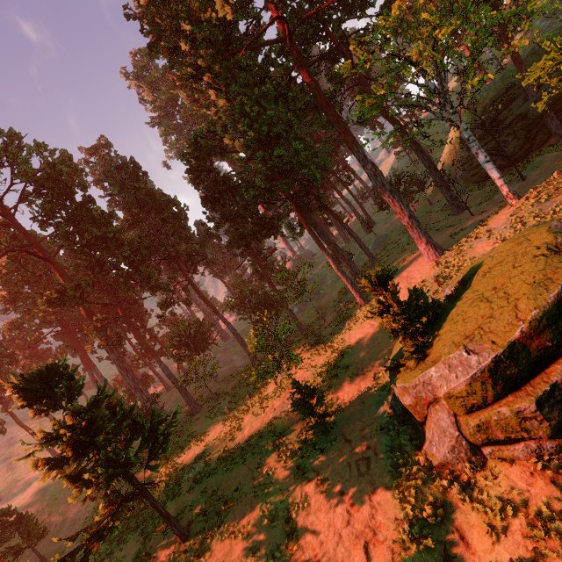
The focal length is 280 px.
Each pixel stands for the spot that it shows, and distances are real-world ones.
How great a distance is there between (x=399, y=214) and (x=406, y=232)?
13.0m

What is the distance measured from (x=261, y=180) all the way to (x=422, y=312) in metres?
18.6

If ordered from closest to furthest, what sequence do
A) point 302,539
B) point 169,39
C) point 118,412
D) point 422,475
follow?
point 422,475 → point 302,539 → point 118,412 → point 169,39

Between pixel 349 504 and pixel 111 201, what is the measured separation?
57721 mm

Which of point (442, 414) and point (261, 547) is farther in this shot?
point (261, 547)

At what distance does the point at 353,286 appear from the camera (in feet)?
81.7

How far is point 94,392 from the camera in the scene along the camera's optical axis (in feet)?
223

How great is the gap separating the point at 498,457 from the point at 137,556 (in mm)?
20262

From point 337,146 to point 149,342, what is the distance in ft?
148

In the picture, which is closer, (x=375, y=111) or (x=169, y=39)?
(x=375, y=111)

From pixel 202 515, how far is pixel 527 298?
17.8 metres

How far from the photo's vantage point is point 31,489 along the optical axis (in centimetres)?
3688

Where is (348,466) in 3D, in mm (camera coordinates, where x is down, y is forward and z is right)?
(8164, 12352, 2953)

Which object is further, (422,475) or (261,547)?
(261,547)

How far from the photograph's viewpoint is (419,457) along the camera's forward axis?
10.5 meters

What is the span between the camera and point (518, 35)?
45031 millimetres

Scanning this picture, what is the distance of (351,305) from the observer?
1086 inches

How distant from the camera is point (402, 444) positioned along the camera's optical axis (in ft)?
37.5

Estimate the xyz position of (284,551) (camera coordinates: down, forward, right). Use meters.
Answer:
(10.60, 10.99, 0.12)

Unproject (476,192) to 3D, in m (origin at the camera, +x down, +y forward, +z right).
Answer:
(-9.14, 29.11, 20.24)

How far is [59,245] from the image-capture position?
57500 mm

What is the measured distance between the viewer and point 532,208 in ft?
59.1

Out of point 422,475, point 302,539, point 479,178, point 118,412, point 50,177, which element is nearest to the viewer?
point 422,475
